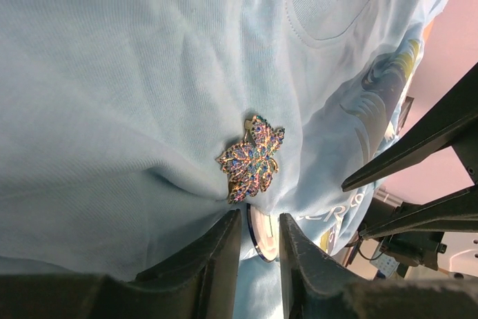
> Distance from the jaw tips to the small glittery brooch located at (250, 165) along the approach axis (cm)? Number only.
1.1
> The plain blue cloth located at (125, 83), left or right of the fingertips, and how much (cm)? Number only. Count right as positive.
-3.1
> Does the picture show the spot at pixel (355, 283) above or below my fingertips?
below
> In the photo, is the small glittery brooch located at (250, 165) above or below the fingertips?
above
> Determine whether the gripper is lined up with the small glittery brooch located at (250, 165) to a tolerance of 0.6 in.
no
